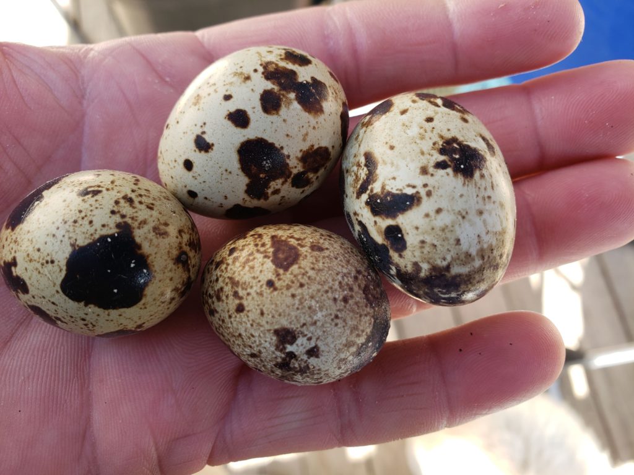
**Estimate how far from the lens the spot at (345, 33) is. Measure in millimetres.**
around 155 millimetres

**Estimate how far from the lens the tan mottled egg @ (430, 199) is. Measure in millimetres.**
around 116 millimetres

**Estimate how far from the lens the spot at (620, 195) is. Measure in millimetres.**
around 141 millimetres

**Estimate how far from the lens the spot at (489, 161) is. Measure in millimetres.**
around 119 millimetres

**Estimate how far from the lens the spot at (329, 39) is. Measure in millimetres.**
around 155 millimetres

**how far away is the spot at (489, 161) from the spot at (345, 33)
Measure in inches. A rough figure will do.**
around 2 inches

